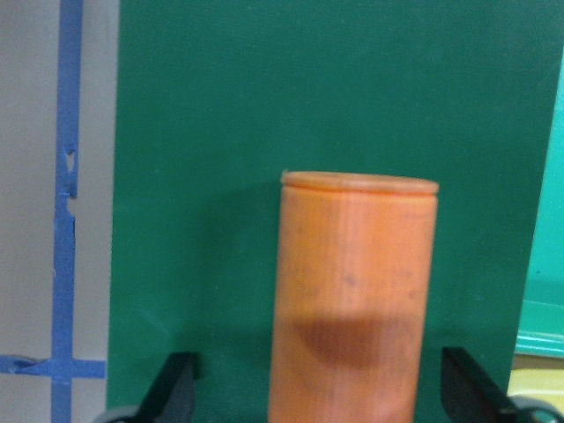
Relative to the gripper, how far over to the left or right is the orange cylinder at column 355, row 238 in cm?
Right by 1 centimeter
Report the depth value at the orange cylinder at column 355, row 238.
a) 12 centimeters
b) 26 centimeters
a)
